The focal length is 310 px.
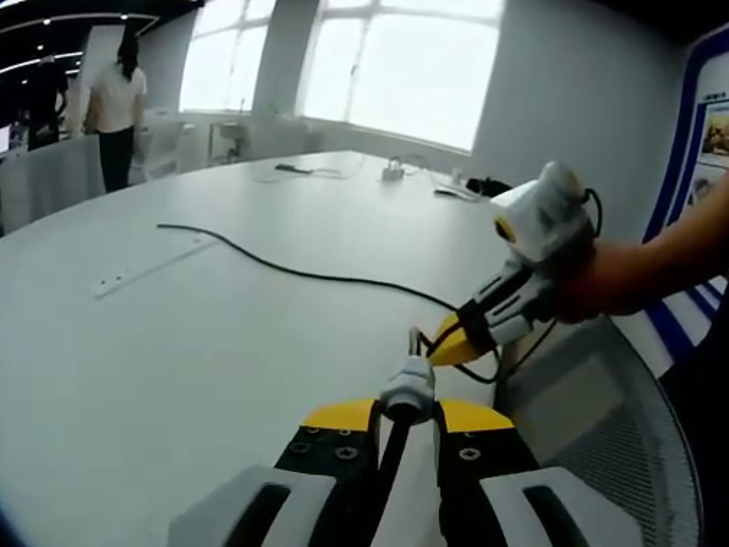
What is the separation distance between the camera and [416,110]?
2327 millimetres

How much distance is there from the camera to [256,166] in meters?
1.258

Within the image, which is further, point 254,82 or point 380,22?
point 254,82

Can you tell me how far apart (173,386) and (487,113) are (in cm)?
245.5

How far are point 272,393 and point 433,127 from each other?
2.514 meters

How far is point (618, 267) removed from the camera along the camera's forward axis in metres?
0.183

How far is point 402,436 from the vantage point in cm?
10.5

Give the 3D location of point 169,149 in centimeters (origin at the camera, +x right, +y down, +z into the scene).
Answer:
(-205.9, -122.8, 249.7)

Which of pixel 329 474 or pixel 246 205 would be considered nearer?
pixel 329 474

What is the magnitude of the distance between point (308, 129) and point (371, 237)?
2.593 metres

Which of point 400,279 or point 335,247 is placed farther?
point 335,247

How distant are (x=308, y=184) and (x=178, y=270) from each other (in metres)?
0.724

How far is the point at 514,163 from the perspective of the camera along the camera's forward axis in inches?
79.32

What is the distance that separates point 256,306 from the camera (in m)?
0.436

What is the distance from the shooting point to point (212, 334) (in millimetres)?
368

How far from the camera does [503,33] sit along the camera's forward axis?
5.353 feet

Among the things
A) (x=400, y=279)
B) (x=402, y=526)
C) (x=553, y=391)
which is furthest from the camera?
(x=400, y=279)

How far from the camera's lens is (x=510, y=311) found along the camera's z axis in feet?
0.735

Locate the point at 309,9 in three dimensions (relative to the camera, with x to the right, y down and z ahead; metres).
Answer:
(-0.706, -2.763, 2.302)

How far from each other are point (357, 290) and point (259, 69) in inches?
139.79

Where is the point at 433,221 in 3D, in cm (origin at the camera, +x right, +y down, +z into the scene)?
(21.7, -16.5, 93.7)

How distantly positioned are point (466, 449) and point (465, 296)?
508 millimetres

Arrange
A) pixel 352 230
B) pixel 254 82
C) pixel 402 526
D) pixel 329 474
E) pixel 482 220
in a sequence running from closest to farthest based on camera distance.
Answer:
1. pixel 329 474
2. pixel 402 526
3. pixel 352 230
4. pixel 482 220
5. pixel 254 82
